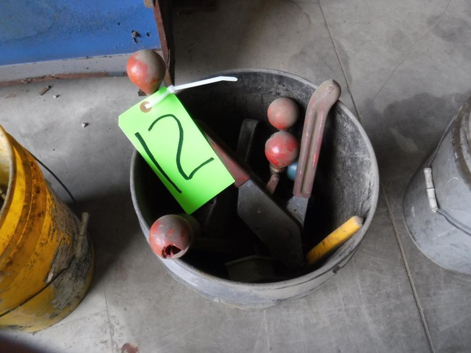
**Between the spot at 98,247 and the green paper tag, which is at greater depth?**
The spot at 98,247.

**What's the depth of the rusty metal handle at pixel 313,136 in this frame? Roughly is fine.**
58 cm.

**Depth order question: does the white zip tie at pixel 186,86 come after the spot at 5,23 going away from the camera?**
Nope.

**which one closer to camera, the spot at 21,274 or the spot at 456,221?**
The spot at 21,274.

**Checking: how far is the green paper tag at pixel 176,151 from the spot at 5,23? Roughly is fine.**
37 cm.

**Give an estimate of the distance between the rusty metal handle at pixel 313,136 and the white zip tie at pixel 186,86. Roughly is fine.**
15 cm.

